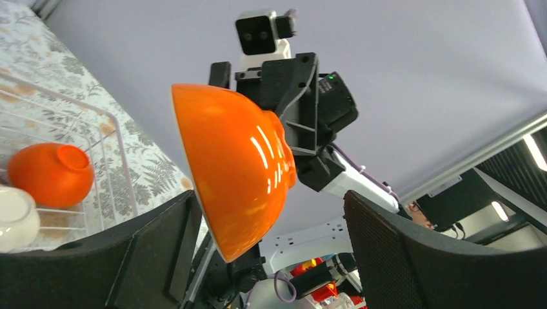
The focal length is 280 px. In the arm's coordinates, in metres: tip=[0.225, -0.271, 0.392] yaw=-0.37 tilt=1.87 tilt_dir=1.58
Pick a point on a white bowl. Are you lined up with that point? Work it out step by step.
White bowl: pixel (19, 218)
Going straight down, the gripper lands at: (270, 192)
Gap right in the picture ≈ -0.102 m
Gap up in the picture ≈ 0.146 m (as if seen from straight overhead; perspective puts the point's pixel below the landing spot)
Picture right, in the arm's axes = (cos(yaw), sin(yaw)) = (cos(-0.37), sin(-0.37)) = (0.932, -0.362)
Picture up, in the arm's axes = (-sin(yaw), cos(yaw)) = (0.362, 0.932)
Move = gap right · picture right + gap up · picture up = -0.102 · (0.932, -0.362) + 0.146 · (0.362, 0.932) = (-0.042, 0.173) m
Target = tip + move = (0.225, -0.271) + (-0.042, 0.173) = (0.183, -0.098) m
Distance to move = √((-0.042)² + 0.173²) = 0.178 m
Lined up (within 0.02 m)? 0.178 ≥ 0.02, so no
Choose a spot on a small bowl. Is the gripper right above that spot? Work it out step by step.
Small bowl: pixel (50, 170)
Going straight down, the gripper lands at: (270, 192)
Gap right in the picture ≈ -0.132 m
Gap up in the picture ≈ 0.228 m
Picture right, in the arm's axes = (cos(yaw), sin(yaw)) = (cos(-0.37), sin(-0.37)) = (0.932, -0.362)
Picture up, in the arm's axes = (-sin(yaw), cos(yaw)) = (0.362, 0.932)
Move = gap right · picture right + gap up · picture up = -0.132 · (0.932, -0.362) + 0.228 · (0.362, 0.932) = (-0.040, 0.260) m
Target = tip + move = (0.225, -0.271) + (-0.040, 0.260) = (0.185, -0.011) m
Distance to move = √((-0.040)² + 0.260²) = 0.263 m
Lined up (within 0.02 m)? 0.263 ≥ 0.02, so no
